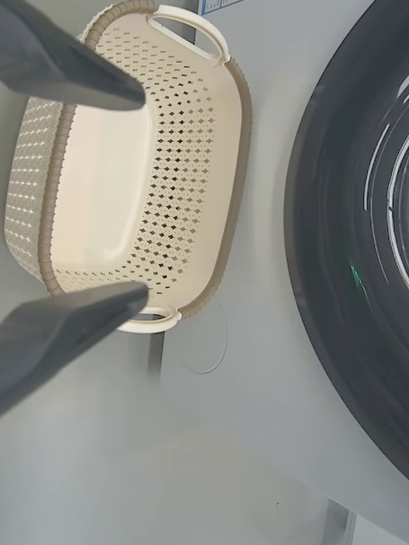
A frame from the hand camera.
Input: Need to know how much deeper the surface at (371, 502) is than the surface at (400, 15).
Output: 100 millimetres
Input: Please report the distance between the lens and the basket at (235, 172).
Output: 428 millimetres
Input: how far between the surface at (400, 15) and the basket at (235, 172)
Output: 195 millimetres
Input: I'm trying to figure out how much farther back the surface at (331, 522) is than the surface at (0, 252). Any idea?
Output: 665 millimetres
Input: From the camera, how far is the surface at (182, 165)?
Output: 454 millimetres
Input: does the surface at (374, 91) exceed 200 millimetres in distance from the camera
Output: yes
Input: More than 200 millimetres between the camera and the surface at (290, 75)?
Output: yes
